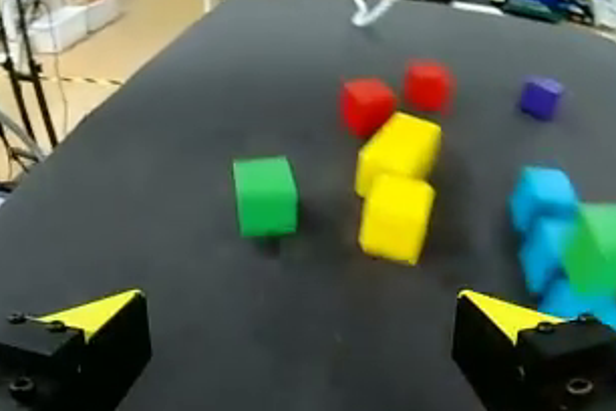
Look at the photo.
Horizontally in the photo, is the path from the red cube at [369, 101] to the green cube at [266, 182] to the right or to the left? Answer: left
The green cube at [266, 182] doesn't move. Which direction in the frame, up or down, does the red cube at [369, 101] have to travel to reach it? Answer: down
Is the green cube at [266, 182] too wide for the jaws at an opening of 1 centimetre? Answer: Yep
